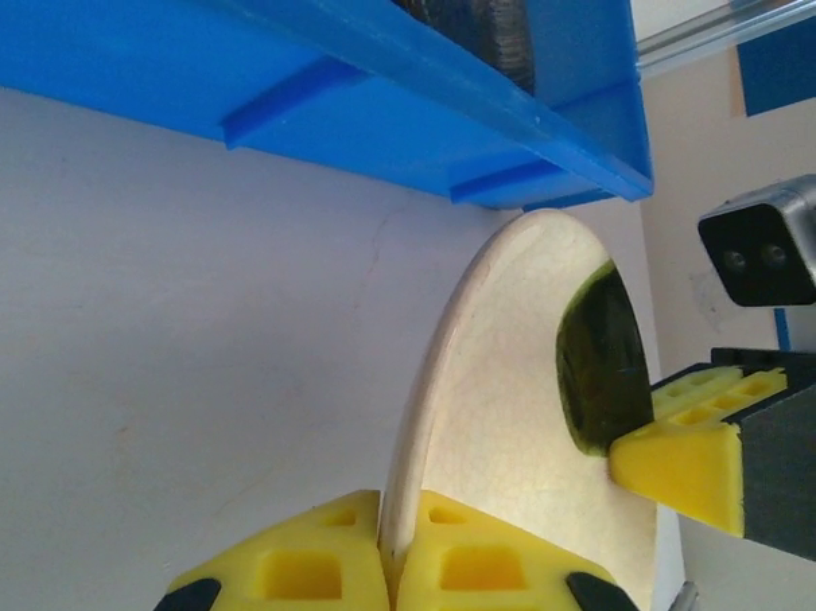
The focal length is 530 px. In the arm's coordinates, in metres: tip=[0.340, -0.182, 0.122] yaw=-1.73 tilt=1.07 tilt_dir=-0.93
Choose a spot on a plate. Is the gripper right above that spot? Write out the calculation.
Plate: pixel (520, 390)
Spot straight below the gripper: (121, 493)
Gap right in the image: about 0.050 m
Gap up in the image: about 0.026 m
Image right, in the arm's axes = (cos(yaw), sin(yaw)) = (cos(-1.73), sin(-1.73)) = (-0.159, -0.987)
Image up, in the arm's axes = (-sin(yaw), cos(yaw)) = (0.987, -0.159)
Move = gap right * image right + gap up * image up = 0.050 * (-0.159, -0.987) + 0.026 * (0.987, -0.159) = (0.018, -0.053) m
Goal = tip + move = (0.340, -0.182) + (0.018, -0.053) = (0.358, -0.235) m
Distance to move = sqrt(0.018^2 + (-0.053)^2) = 0.056 m
Lined up (within 0.02 m)? 0.056 >= 0.02, so no
